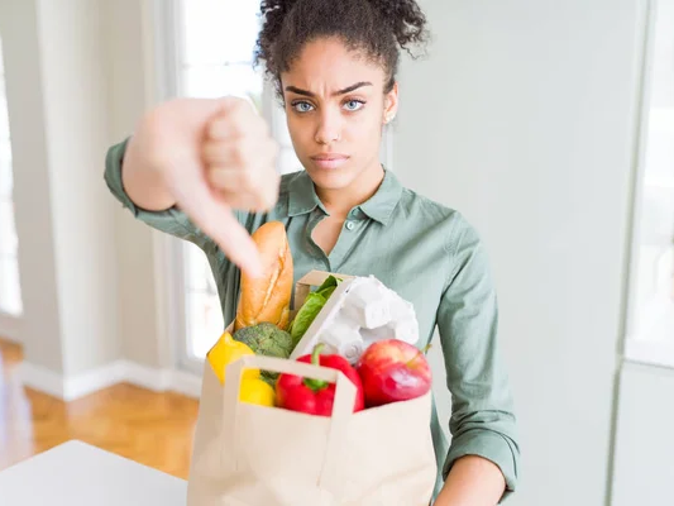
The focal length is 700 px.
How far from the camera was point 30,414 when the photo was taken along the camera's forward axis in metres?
3.32

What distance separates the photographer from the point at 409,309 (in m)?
0.75

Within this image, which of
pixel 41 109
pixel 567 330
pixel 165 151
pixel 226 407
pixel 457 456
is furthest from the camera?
pixel 41 109

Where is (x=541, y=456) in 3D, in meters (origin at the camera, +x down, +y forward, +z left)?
(0.61, 2.10, -0.61)

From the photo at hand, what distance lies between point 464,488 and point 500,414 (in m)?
0.15

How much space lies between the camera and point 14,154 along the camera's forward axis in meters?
3.53

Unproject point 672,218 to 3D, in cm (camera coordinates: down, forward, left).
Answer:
(-11, 225, -107)

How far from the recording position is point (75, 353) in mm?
3566

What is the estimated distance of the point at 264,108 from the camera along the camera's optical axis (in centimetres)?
320

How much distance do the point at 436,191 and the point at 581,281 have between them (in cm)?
53

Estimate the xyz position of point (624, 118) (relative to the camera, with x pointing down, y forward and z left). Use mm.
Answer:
(-359, 1872, -766)

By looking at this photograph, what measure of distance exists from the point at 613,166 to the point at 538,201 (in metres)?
0.23

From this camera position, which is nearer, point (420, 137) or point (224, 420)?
point (224, 420)

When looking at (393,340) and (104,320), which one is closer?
(393,340)

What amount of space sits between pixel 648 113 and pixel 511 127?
1.22 ft

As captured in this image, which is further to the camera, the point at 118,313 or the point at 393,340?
the point at 118,313

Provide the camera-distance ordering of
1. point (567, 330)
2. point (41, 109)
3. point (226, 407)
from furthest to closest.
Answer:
point (41, 109) > point (567, 330) > point (226, 407)

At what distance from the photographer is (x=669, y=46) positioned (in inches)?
74.6

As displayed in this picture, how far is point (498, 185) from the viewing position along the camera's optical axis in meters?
2.10

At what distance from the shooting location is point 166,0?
11.0ft

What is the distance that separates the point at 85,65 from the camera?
3464mm

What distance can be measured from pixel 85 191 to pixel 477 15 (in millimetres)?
2297

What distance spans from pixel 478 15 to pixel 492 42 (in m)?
0.09
